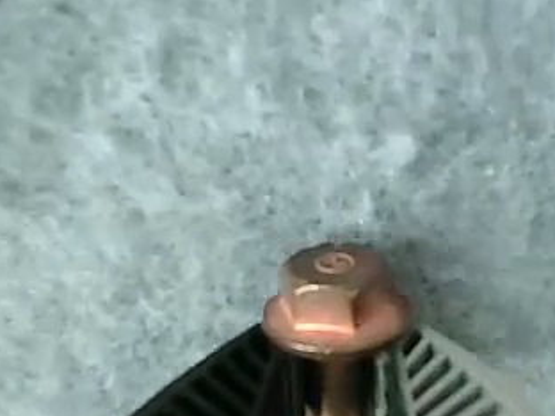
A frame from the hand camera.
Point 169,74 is 0 mm above the table.
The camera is 107 mm above the table.
